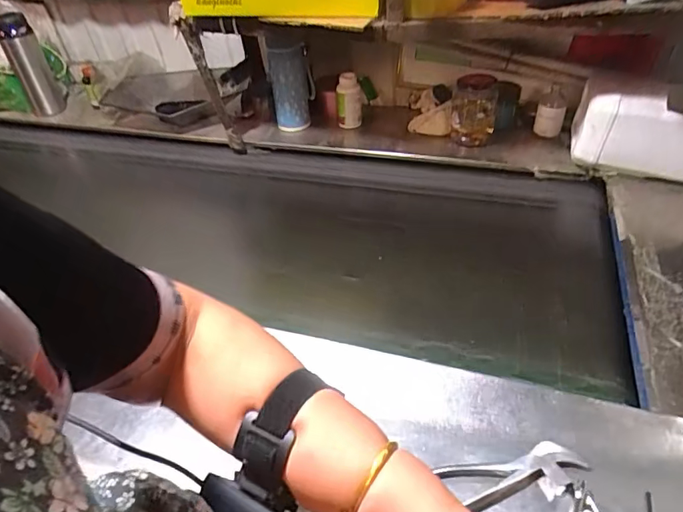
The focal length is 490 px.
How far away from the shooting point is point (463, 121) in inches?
38.94

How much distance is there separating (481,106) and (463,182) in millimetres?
176

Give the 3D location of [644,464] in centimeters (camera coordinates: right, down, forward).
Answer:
(28.7, 19.7, 47.0)

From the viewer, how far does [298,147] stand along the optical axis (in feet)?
3.363

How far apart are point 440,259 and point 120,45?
0.994 meters

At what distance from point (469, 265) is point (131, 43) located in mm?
999

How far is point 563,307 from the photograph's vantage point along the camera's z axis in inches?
26.77

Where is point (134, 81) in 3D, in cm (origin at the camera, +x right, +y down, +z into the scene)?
(-50.2, -42.2, 118.0)

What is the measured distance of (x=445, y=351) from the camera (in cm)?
60.9

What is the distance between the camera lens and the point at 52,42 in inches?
49.33

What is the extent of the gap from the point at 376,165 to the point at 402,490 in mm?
775

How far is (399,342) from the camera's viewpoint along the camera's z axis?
625 millimetres

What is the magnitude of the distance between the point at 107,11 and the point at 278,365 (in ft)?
3.944

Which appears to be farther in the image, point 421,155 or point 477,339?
point 421,155

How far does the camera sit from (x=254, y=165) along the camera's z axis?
103.5 centimetres

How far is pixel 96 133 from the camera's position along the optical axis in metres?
1.154

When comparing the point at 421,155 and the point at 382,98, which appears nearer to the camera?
the point at 421,155

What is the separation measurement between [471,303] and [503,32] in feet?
1.432

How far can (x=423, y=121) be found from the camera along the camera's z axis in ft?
3.363

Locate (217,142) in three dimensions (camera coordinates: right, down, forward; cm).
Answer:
(-26.5, -24.3, 104.3)

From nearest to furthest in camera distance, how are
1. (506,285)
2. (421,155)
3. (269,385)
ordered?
(269,385) → (506,285) → (421,155)

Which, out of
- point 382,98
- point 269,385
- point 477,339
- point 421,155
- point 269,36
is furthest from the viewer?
point 382,98

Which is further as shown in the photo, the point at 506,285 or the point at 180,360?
the point at 506,285
